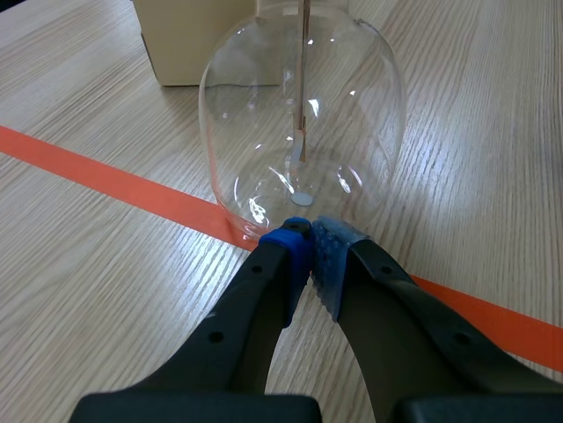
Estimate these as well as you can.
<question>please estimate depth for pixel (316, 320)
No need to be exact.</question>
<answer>0.15 m</answer>
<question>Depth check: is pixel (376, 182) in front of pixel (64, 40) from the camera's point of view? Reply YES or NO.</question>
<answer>YES</answer>
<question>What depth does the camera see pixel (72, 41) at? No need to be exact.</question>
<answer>0.31 m</answer>
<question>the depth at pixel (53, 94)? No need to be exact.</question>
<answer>0.27 m</answer>
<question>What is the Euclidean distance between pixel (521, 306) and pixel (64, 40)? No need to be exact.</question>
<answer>0.40 m</answer>
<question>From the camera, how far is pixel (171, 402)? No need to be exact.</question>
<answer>0.04 m</answer>
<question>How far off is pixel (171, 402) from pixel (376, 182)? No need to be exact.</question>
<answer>0.17 m</answer>
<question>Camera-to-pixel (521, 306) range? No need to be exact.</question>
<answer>0.15 m</answer>
